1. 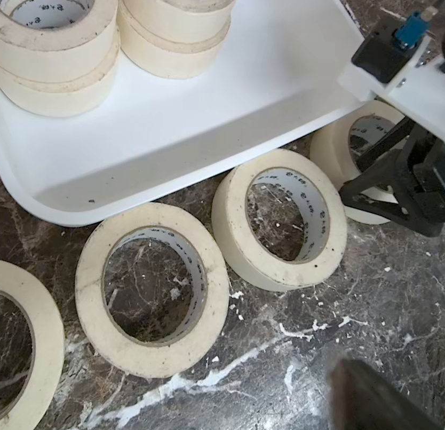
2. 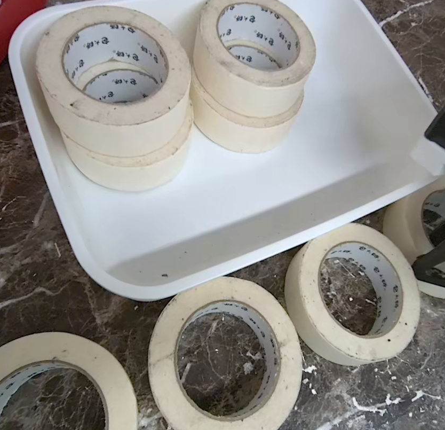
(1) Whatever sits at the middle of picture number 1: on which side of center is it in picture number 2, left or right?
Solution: Right.
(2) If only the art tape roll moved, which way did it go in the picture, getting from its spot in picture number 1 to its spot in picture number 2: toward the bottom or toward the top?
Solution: Toward the bottom.
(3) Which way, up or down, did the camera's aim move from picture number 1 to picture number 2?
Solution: Up.
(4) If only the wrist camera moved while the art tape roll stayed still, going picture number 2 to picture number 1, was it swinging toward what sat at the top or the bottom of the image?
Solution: The bottom.
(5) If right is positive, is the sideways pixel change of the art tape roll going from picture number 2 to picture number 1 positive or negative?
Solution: Negative.
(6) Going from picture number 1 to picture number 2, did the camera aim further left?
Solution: Yes.
